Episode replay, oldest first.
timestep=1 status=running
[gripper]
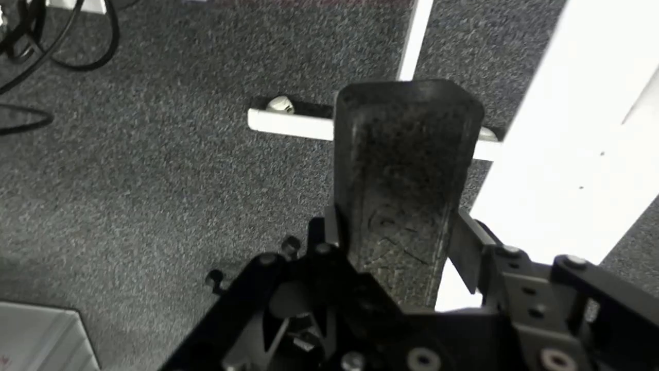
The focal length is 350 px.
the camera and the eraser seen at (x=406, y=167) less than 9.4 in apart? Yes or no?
Yes
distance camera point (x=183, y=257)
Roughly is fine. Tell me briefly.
56 in or so.
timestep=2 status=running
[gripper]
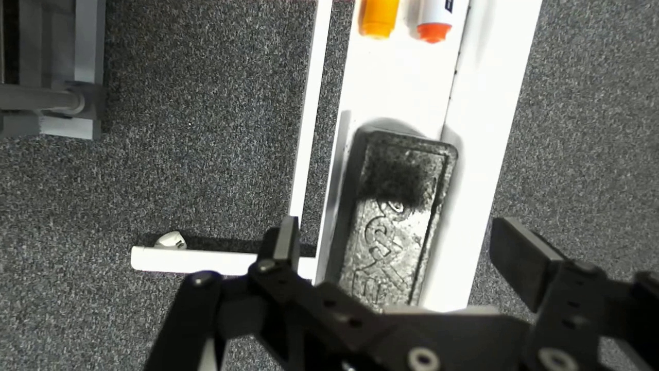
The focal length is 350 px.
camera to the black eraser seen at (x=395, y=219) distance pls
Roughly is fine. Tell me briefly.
Around 7 in.
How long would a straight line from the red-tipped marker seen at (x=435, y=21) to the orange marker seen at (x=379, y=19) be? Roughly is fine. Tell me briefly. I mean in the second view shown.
1 in
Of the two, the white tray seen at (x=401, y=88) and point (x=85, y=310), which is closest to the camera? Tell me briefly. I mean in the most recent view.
The white tray seen at (x=401, y=88) sits closer.
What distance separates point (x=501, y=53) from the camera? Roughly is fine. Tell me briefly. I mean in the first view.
Somewhere near 37 in.
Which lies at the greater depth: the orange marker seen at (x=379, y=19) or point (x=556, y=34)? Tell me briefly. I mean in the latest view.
Point (x=556, y=34) is deeper.
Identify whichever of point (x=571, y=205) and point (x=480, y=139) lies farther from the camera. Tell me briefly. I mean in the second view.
That would be point (x=571, y=205).
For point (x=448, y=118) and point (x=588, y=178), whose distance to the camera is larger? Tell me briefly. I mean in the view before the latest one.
point (x=588, y=178)
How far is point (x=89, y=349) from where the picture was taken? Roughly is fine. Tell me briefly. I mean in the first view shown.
Somewhere near 71 in.
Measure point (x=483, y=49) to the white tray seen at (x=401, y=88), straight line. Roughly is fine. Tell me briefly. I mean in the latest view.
The distance is about 2 in.
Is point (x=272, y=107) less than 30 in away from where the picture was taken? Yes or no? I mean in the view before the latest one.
No
